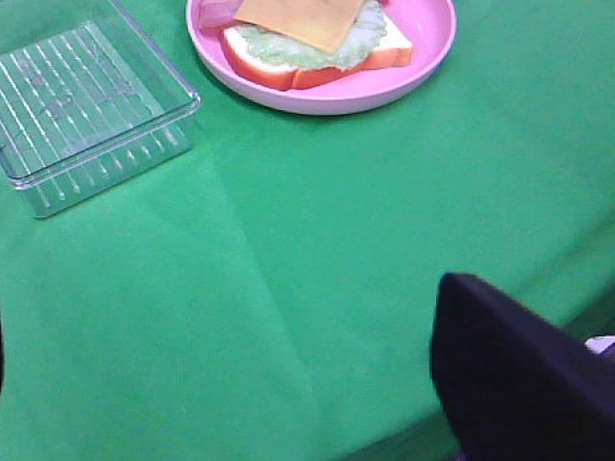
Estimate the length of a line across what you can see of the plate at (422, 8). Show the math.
Actual span ≈ 20.7 cm
Edges: (187, 23), (455, 23)
Span in the image = 455 − 187 = 268 px
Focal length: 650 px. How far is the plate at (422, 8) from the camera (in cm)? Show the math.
Depth = focal length × actual span / span in the image = 650 × 20.7 / 268 = 50.2 cm
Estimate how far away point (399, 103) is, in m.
0.49
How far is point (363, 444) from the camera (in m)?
0.34
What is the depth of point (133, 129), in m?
0.42
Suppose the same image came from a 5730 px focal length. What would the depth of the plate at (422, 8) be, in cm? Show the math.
Depth = focal length × actual span / span in the image = 5730 × 20.7 / 268 = 442.6 cm
